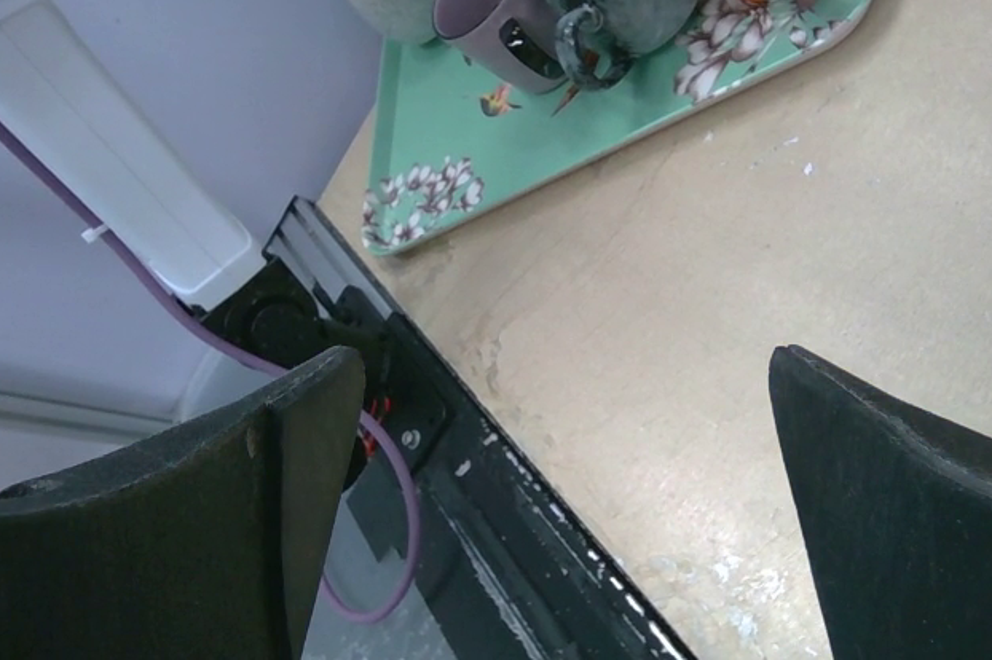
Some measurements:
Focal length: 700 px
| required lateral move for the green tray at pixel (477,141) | left |
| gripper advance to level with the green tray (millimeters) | 366 |
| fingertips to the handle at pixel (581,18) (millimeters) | 310 |
